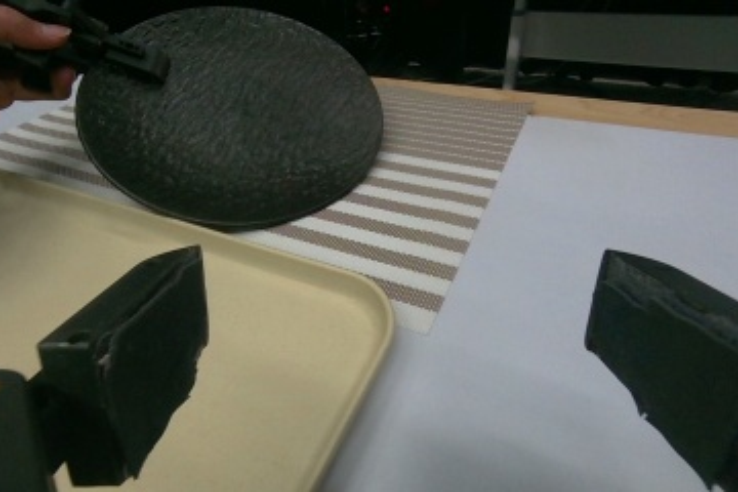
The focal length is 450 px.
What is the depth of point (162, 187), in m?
0.28
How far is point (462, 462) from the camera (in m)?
0.16
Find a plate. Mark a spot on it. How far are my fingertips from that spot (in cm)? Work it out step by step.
Where the fingertips would meet: pixel (387, 271), depth: about 11.2 cm
Plate: pixel (236, 113), depth: about 32.4 cm
Forward = object depth - fingertip depth = 32.4 - 11.2 = 21.2 cm
Right of the fingertips: about -9.3 cm
Down from the fingertips: about -10.2 cm
Straight-line distance = sqrt(forward^2 + right^2 + down^2) = sqrt(21.2^2 + (-9.3)^2 + (-10.2)^2) = 25.3 cm
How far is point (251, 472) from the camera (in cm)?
16.1
